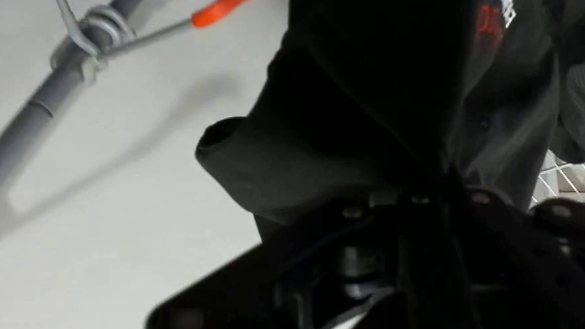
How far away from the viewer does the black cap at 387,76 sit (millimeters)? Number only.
144
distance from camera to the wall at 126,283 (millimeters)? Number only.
655
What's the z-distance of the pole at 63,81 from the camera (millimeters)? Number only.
543
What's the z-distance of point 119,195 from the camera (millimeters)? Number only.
686
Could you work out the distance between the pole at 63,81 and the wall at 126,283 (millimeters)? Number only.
266
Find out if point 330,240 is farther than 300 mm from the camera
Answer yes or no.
No
